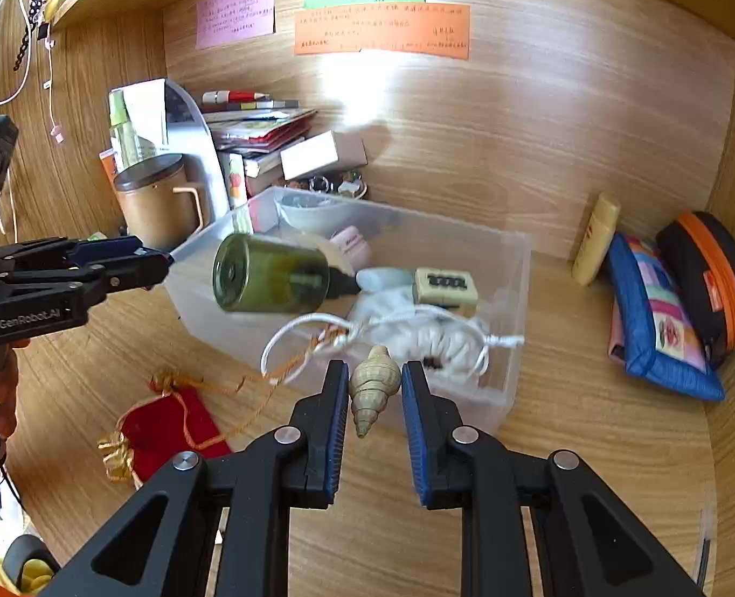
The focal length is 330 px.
### Is the beige spiral shell @ (373, 385) more than 5 cm from where the picture was taken? Return a boolean.
True

### which one is more distant the green jar @ (269, 272) or the red pouch @ (172, 428)
Use a full sentence.
Of the green jar @ (269, 272) and the red pouch @ (172, 428), the one with the larger depth is the red pouch.

### From where the camera is, is the white drawstring pouch @ (431, 334) the more distant one compared to the spot at pixel (166, 411)? Return a boolean.
False

### Now find how far the beige spiral shell @ (373, 385) is from the spot at pixel (324, 84). (in cm) Use a full sentence.
The segment joining the spot at pixel (324, 84) and the beige spiral shell @ (373, 385) has a length of 36.9 cm.

